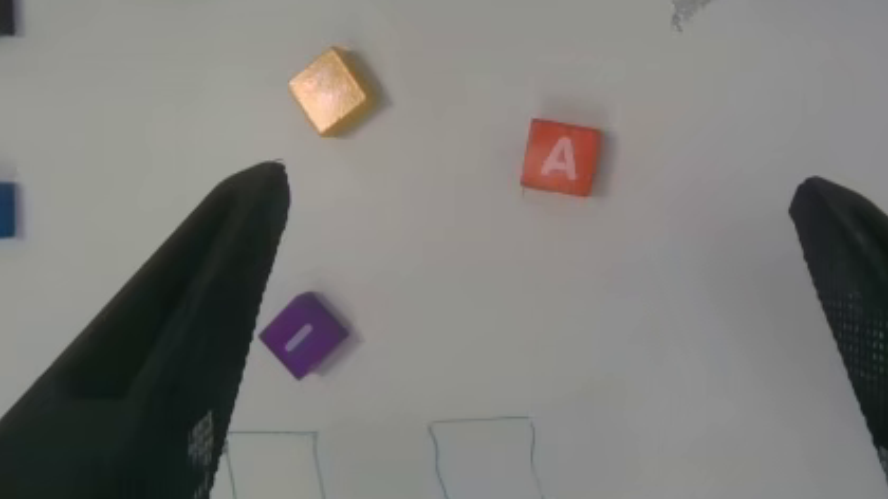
### Please work out how wide the yellow block is.
Maybe 0.028 m.

